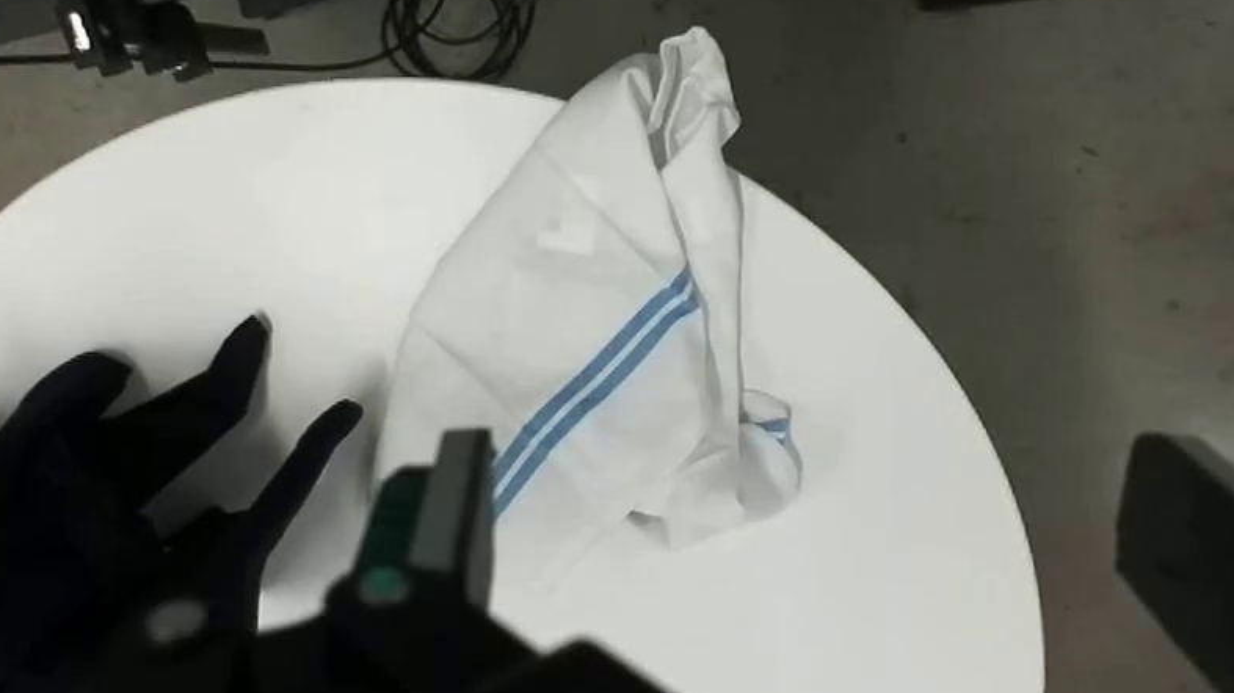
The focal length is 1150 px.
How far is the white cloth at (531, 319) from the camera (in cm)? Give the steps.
True span ≈ 23.2 cm
Edges: (403, 343), (739, 283)
Apparent span = √((739 - 403)² + (343 - 283)²) = 341 px
Distance from the camera = focal length · true span / apparent span = 1150 · 23.2 / 341 = 78.2 cm
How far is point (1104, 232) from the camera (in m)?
1.52
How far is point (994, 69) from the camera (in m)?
1.48
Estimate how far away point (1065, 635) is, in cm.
167.4
